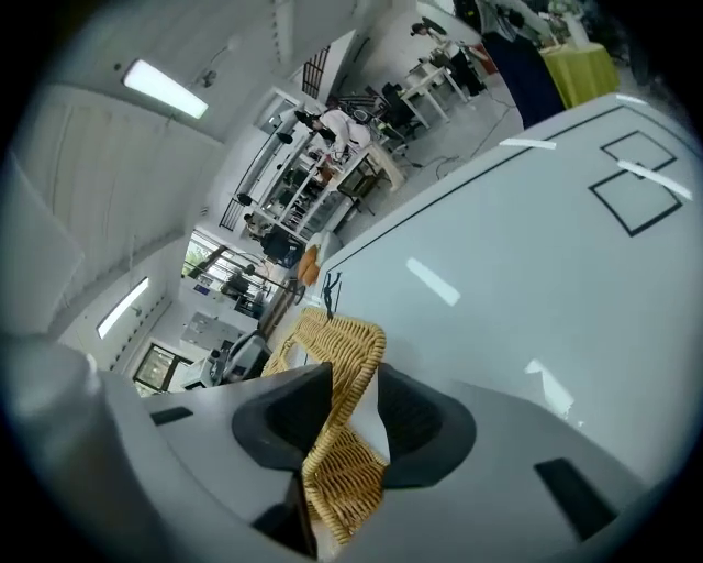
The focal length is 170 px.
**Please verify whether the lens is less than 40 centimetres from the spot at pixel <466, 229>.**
yes

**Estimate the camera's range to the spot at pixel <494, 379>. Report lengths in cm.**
10.0

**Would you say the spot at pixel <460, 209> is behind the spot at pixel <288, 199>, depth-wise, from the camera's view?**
no

